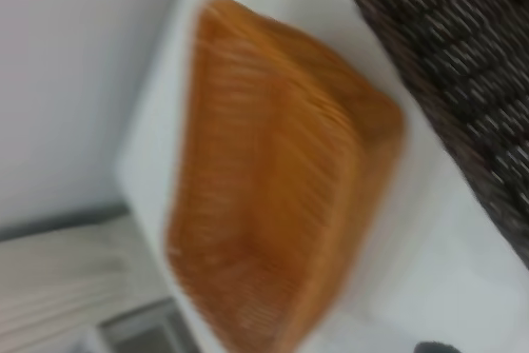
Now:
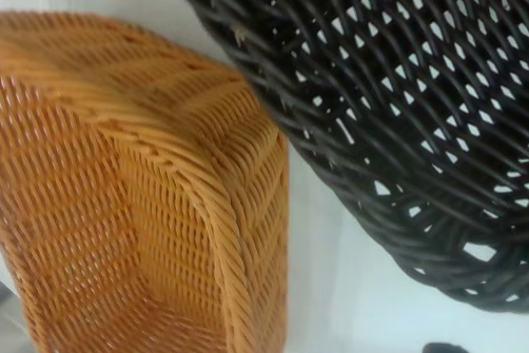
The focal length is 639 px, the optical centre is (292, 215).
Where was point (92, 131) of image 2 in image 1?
[269, 107]
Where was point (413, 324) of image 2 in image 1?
[435, 312]
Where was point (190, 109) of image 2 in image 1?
[358, 111]
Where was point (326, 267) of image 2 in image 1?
[390, 253]
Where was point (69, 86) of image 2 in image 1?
[299, 73]
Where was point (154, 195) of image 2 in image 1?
[290, 164]
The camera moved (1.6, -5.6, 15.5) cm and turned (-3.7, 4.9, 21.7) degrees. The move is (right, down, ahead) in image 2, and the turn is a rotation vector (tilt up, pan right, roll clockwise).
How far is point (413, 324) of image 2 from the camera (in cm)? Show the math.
Same point in image 1: (435, 312)
Lens distortion: small
Corrected for the turn = (435, 312) rotated by (3.7, -4.9, -21.7) degrees = (397, 222)
Disparity in y = 222 − 324 = -102 px
Pixels from centre = 222 − 215 = 7 px
Depth = (focal length × move down − pixels from centre × move ahead) ÷ disparity = (639 × (-5.6) − 7 × 15.5) ÷ (-102) = (-3578.4 − 108.5) ÷ (-102) = -3686.9 ÷ (-102) = 36.1 cm
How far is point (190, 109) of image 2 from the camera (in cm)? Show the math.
Same point in image 1: (358, 111)
Lens distortion: small
Corrected for the turn = (358, 111) rotated by (3.7, -4.9, -21.7) degrees = (254, 62)
Disparity in x = 254 − 190 = 64 px
Pixels from centre = 254 − 292 = -38 px
Depth = (focal length × move right − pixels from centre × move ahead) ÷ disparity = (639 × 1.6 − (-38) × 15.5) ÷ 64 = (1022.4 − (-589)) ÷ 64 = 1611.4 ÷ 64 = 25.2 cm
